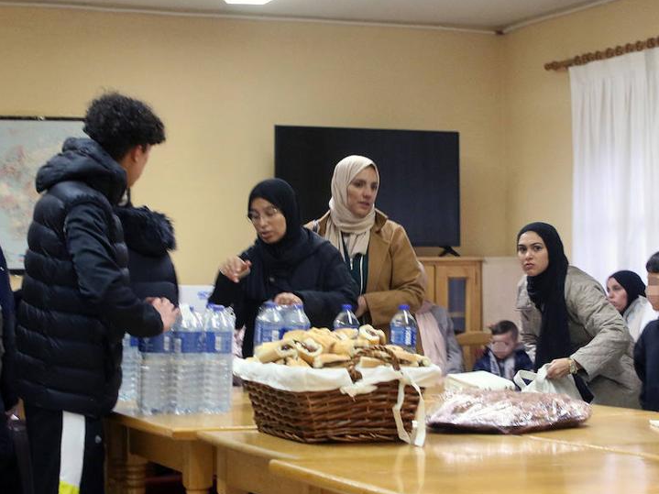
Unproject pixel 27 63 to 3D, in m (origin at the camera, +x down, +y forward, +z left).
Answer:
(-1.05, 7.40, 1.73)

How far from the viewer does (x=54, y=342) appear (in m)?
3.48

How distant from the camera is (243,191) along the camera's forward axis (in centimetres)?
781

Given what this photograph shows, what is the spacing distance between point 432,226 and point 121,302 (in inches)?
186

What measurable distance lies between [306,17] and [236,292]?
3.67 meters

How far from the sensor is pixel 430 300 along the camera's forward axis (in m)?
7.68

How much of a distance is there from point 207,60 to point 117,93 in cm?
412

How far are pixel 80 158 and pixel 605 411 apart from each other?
5.40 ft

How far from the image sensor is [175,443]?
3.42m

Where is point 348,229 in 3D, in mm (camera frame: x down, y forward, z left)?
(-69, 5140, -76)

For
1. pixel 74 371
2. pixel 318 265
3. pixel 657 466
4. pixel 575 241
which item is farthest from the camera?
pixel 575 241

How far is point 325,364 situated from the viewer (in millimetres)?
2801

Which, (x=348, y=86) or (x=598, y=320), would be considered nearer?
(x=598, y=320)

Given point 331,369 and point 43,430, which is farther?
point 43,430

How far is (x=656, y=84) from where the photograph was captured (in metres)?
7.07

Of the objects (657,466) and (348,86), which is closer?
(657,466)

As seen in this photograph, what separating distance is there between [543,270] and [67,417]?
7.44ft

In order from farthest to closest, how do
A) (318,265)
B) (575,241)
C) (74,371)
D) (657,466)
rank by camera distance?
1. (575,241)
2. (318,265)
3. (74,371)
4. (657,466)

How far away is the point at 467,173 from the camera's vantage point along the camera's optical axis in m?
8.31

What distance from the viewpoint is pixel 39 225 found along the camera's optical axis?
3.54 metres

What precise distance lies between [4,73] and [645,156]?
3.62 m

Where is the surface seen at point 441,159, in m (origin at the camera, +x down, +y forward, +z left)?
(-0.53, 8.01, -0.69)

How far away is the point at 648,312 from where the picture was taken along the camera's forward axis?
6.61 metres
